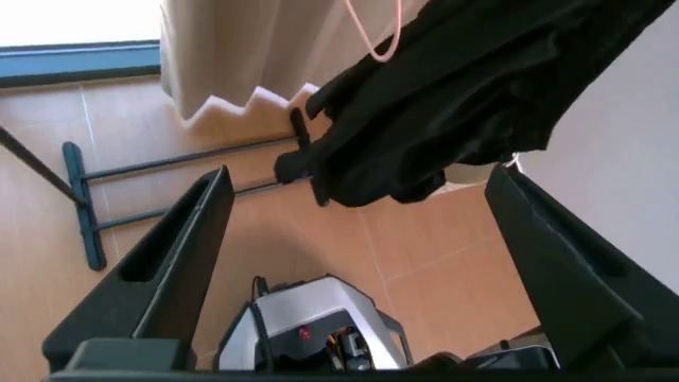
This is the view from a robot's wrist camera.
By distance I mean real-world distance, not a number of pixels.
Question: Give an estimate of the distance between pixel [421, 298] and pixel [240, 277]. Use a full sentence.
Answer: From pixel [421, 298] to pixel [240, 277] it is 69.7cm.

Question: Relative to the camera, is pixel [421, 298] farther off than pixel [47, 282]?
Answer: yes

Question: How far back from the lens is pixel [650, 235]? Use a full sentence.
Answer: Pixel [650, 235] lies at roughly 113.1cm from the camera.

